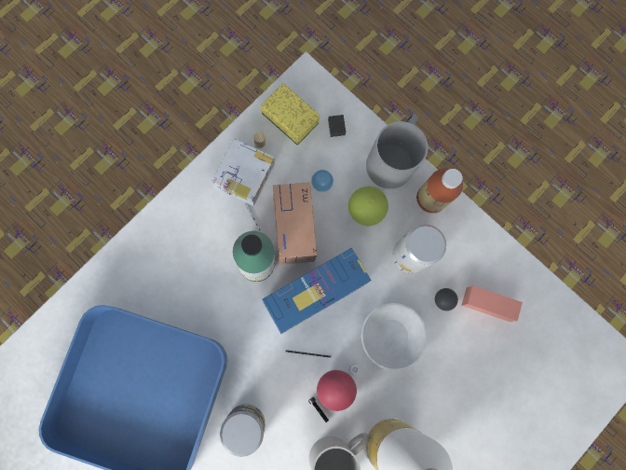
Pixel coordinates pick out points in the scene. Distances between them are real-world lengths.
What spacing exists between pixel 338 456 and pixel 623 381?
1.692 feet

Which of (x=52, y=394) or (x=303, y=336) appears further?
(x=303, y=336)

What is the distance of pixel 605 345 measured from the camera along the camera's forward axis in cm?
107.4

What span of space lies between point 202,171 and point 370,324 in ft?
1.345

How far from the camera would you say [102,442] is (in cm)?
99.0

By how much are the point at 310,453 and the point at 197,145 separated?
127.1cm

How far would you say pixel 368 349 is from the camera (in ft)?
3.370

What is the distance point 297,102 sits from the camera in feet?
3.556

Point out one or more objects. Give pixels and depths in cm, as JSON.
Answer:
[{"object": "box", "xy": [294, 223], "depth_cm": 100.3}, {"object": "block", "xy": [336, 125], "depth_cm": 110.2}, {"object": "can", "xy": [242, 430], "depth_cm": 89.4}]

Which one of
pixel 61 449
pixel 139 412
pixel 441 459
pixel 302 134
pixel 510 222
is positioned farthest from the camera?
pixel 510 222

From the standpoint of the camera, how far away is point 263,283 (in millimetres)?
1059

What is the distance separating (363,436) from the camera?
0.949 meters

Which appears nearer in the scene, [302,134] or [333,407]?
[333,407]

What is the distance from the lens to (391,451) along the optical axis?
0.795 metres

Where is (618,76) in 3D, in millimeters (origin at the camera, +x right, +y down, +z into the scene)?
(1068, -554, 2133)

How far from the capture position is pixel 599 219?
2.032 meters

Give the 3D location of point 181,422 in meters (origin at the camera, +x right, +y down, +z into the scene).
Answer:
(-0.224, 0.318, 1.004)

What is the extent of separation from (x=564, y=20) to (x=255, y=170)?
5.341ft
